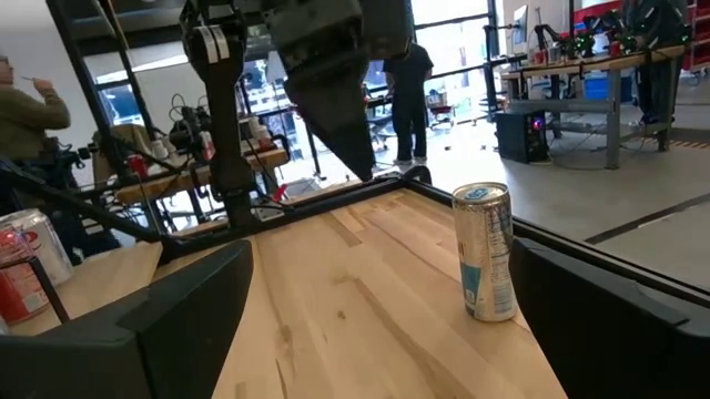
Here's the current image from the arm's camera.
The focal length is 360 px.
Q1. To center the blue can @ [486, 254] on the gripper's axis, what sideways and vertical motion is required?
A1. right by 4.4 inches, down by 4.3 inches

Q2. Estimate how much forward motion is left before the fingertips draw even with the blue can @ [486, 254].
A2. approximately 7.9 inches

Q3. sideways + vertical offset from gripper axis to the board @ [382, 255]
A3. right by 1.2 inches, down by 8.5 inches

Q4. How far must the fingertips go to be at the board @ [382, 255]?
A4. approximately 17.6 inches

